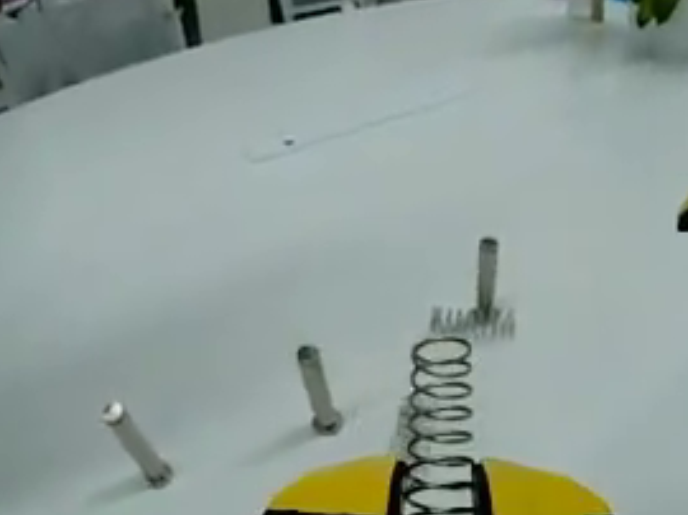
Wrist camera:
(1) The surface at x=513, y=223 — depth, in cm?
Solution: Depth: 41.4 cm.
(2) I'd like the distance from the camera to the surface at x=681, y=299. Measure in cm.
Solution: Maybe 31.5 cm.
(3) Of the surface at x=98, y=126 and the surface at x=34, y=460, which one is farther from the camera?
Solution: The surface at x=98, y=126 is further away.
